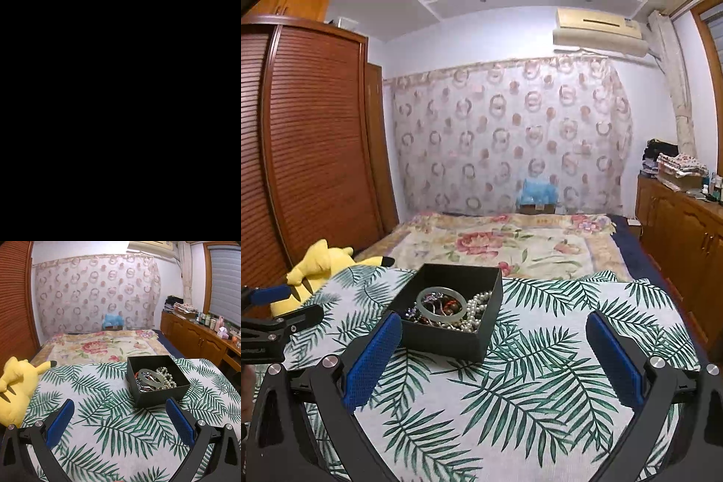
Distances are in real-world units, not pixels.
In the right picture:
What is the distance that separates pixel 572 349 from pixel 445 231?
1251mm

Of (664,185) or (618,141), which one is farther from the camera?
(618,141)

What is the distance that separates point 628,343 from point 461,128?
2.23 m

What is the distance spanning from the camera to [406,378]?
227mm

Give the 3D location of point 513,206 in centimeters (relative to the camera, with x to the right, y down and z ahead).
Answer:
(30.0, -33.9, 220.0)

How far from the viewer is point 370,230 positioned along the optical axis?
1.34 metres

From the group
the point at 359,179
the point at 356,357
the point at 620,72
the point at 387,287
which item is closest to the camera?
the point at 356,357

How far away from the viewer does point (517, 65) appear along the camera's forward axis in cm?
162.4

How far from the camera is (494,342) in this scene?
0.27 m

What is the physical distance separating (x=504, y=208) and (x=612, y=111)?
1.44 meters

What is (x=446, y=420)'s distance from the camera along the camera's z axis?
177mm

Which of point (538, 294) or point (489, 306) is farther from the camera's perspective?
point (538, 294)

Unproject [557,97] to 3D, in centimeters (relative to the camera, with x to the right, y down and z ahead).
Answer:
(65.6, -129.9, 167.9)

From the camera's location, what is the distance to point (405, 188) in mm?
2370

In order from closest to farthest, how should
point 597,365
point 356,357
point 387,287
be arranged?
point 356,357 → point 597,365 → point 387,287

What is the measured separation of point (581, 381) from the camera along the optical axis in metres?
0.20

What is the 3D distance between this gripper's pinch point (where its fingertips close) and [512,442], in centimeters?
14.8

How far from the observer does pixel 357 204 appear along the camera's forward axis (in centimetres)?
120.7

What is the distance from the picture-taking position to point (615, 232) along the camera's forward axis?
3.830 feet

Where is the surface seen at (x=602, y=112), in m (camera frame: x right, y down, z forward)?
(1.059, -1.173, 1.606)

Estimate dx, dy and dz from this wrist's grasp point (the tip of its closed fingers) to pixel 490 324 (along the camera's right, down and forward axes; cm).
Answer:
(0.3, 6.3, 14.5)

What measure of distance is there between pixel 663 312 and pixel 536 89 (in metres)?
2.08

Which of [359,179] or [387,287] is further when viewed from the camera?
[359,179]

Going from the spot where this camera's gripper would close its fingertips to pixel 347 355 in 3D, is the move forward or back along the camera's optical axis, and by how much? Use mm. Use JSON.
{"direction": "back", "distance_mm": 58}

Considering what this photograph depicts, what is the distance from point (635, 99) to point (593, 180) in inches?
38.04

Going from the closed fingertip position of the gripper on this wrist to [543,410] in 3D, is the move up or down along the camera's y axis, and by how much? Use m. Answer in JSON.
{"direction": "down", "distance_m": 0.128}

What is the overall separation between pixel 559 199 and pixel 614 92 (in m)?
1.21
